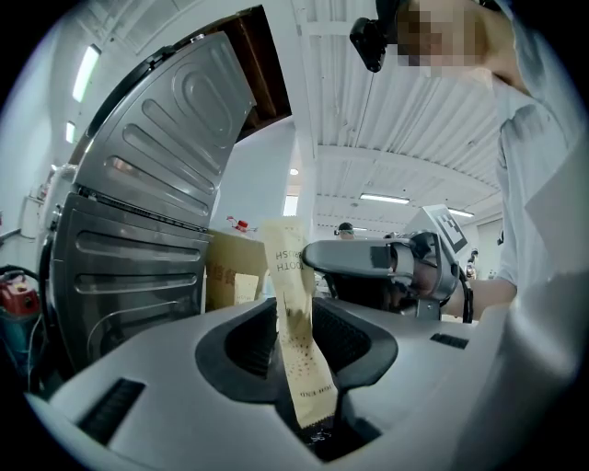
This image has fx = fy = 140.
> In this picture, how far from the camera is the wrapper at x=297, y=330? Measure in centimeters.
11.6
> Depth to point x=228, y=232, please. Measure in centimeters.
77.5
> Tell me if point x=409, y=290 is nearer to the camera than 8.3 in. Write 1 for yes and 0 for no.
1
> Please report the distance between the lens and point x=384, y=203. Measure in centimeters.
366.6
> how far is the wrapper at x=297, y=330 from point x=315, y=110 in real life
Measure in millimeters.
2080
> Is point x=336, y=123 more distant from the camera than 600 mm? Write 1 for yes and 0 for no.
1
